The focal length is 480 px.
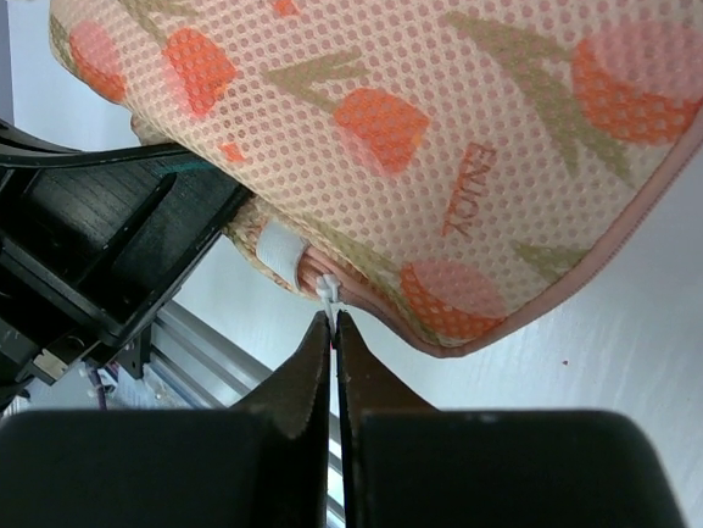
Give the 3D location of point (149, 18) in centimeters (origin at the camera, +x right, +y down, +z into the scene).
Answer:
(-5.2, -6.3, 11.9)

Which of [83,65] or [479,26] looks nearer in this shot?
[479,26]

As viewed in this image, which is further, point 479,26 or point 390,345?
point 390,345

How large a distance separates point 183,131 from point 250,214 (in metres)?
0.04

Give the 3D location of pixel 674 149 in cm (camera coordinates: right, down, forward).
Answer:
(6.6, -2.3, 9.8)

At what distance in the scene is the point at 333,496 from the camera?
0.10 metres

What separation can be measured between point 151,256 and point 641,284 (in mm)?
172

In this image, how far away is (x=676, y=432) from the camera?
6.67 inches

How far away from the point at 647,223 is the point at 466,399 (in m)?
0.11

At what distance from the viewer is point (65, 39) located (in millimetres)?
137

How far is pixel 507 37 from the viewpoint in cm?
9.9

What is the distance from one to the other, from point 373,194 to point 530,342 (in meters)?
0.12

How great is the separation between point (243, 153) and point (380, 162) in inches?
1.41

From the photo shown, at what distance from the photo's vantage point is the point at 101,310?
0.501 ft

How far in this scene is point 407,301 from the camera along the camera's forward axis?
0.415 ft

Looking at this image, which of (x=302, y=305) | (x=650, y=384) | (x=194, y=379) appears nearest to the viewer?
(x=650, y=384)

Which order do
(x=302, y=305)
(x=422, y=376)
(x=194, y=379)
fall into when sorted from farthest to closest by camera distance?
(x=194, y=379) → (x=302, y=305) → (x=422, y=376)

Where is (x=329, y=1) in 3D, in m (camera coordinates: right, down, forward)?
(-0.005, -0.059, 0.106)

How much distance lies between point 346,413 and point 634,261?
140mm

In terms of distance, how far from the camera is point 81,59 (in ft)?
0.44

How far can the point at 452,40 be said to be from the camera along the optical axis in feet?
0.34

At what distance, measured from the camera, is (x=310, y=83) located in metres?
0.11

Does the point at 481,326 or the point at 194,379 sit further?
the point at 194,379
